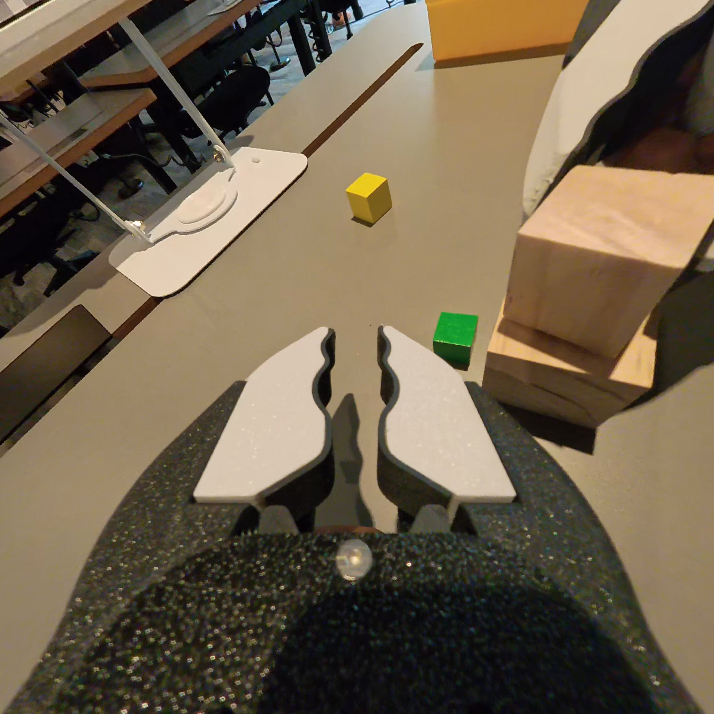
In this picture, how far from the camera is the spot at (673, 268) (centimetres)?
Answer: 7.1 cm
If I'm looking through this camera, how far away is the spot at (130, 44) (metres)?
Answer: 1.496 m
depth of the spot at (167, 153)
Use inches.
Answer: 112.6 in
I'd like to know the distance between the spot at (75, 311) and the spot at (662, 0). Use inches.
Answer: 18.2 in
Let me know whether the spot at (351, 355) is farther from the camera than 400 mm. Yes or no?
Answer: No
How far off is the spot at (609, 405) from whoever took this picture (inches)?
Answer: 4.5 in
